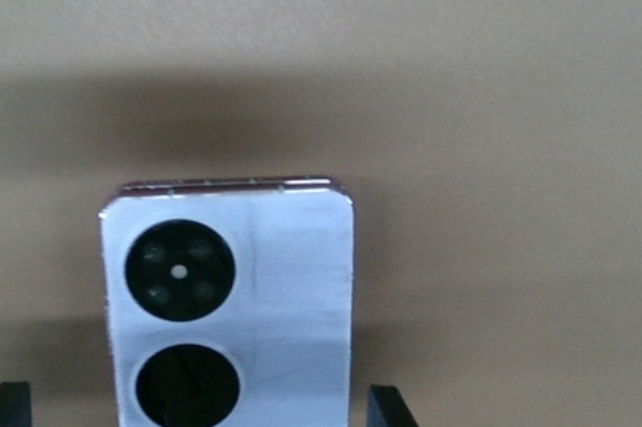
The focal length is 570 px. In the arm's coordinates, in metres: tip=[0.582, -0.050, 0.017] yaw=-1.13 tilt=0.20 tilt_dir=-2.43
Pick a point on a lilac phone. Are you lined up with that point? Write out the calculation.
Lilac phone: pixel (231, 308)
Where the gripper would land: (201, 377)
Offset right in the picture ≈ 0.010 m
Offset up in the picture ≈ 0.023 m
Picture right, in the arm's axes = (cos(yaw), sin(yaw)) = (cos(-1.13), sin(-1.13)) = (0.427, -0.904)
Picture up, in the arm's axes = (-sin(yaw), cos(yaw)) = (0.904, 0.427)
Move = offset right × picture right + offset up × picture up = 0.010 × (0.427, -0.904) + 0.023 × (0.904, 0.427) = (0.025, 0.001) m
Goal = tip + move = (0.582, -0.050) + (0.025, 0.001) = (0.607, -0.049) m
Distance to move = √(0.025² + 0.001²) = 0.025 m
Lined up (within 0.02 m)? 0.025 ≥ 0.02, so no
